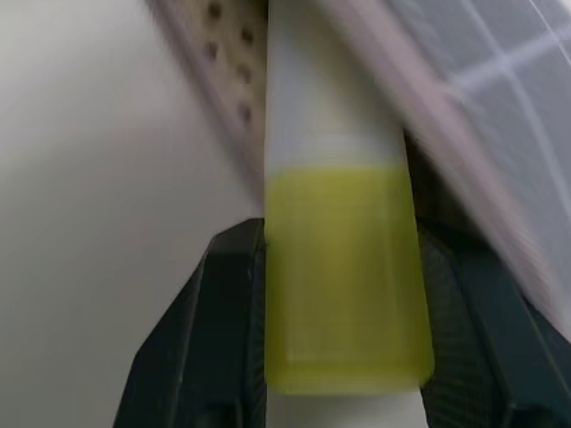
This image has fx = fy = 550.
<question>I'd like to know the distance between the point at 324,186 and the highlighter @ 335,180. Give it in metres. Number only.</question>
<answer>0.002</answer>
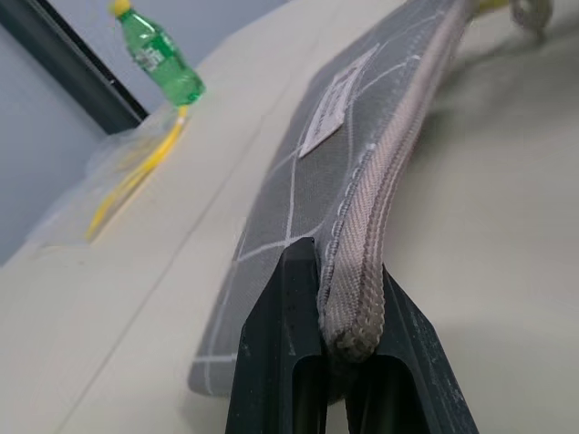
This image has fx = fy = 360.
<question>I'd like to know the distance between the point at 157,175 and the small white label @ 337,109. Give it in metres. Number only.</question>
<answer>0.308</answer>
